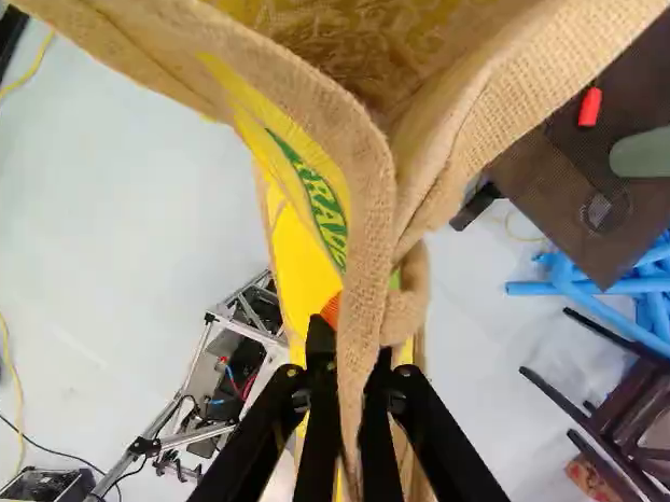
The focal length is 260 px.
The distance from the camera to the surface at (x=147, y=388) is 1.32 m.
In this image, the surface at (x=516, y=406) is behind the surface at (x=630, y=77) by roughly 0.79 m.
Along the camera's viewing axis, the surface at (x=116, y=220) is 1.20 m out.
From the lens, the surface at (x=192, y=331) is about 1.26 m away.
